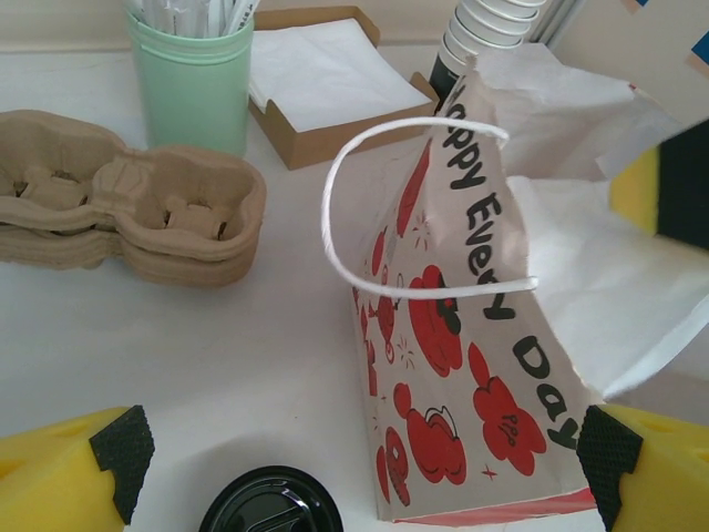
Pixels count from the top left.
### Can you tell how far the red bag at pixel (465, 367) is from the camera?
about 20.0 centimeters

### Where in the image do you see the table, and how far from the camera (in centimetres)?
(223, 355), 37.1 centimeters

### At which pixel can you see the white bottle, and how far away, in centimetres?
white bottle not visible

